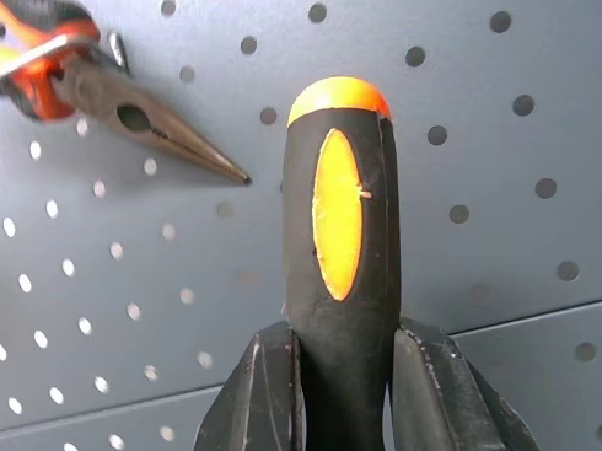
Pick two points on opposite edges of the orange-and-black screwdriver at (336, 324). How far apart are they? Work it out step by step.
Actual span ~ 2.0 cm
Edges: (290, 325), (397, 323)
Span in the image = sqrt((397 - 290)**2 + (325 - 323)**2) = 107 px
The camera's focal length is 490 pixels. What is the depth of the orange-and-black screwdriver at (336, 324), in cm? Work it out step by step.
Depth = focal length * actual span / span in the image = 490 * 2.0 / 107 = 9.2 cm
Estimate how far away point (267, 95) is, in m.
0.170
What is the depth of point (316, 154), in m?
0.091
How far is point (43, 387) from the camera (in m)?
0.203
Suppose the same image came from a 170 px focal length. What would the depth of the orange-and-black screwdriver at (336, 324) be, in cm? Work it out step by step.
Depth = focal length * actual span / span in the image = 170 * 2.0 / 107 = 3.2 cm
